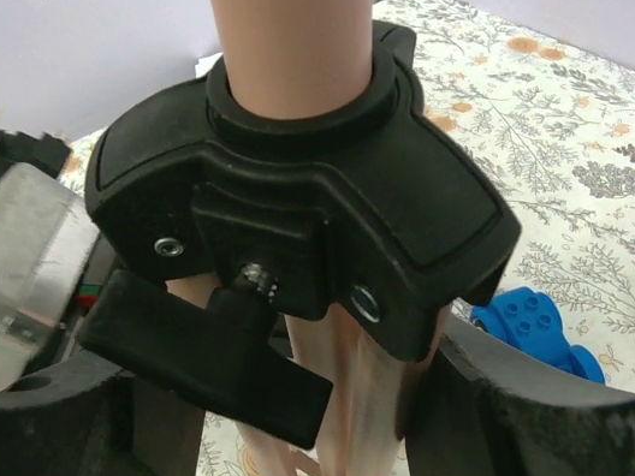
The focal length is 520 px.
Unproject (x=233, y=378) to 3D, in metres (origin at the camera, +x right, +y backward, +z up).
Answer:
(-0.012, -0.073, -0.020)

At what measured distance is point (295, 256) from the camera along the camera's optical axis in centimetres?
7.8

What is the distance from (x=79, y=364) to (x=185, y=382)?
1.00 inches

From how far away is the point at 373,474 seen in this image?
12.7 centimetres

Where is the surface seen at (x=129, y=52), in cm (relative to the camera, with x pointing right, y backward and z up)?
(-24.3, -65.6, 24.0)

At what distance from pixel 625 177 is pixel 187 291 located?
52.1 centimetres

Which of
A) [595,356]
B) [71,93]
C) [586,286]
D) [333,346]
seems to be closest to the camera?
[333,346]

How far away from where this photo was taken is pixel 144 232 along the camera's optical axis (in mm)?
87

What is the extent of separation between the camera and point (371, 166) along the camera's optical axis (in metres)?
0.075

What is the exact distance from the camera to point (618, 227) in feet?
1.524

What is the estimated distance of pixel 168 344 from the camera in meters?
0.074

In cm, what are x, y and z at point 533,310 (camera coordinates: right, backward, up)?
(15.4, -37.6, -5.2)

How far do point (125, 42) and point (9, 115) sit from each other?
16.7 cm

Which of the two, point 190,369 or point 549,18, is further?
point 549,18

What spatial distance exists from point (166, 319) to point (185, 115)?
3.3cm

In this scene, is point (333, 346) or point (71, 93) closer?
point (333, 346)

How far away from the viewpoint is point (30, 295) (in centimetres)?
11.1

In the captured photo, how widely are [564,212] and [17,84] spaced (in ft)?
2.008

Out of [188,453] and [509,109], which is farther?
[509,109]

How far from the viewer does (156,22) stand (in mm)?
657

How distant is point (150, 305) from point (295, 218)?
25mm

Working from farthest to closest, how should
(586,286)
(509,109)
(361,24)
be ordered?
(509,109)
(586,286)
(361,24)

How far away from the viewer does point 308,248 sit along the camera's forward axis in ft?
0.248
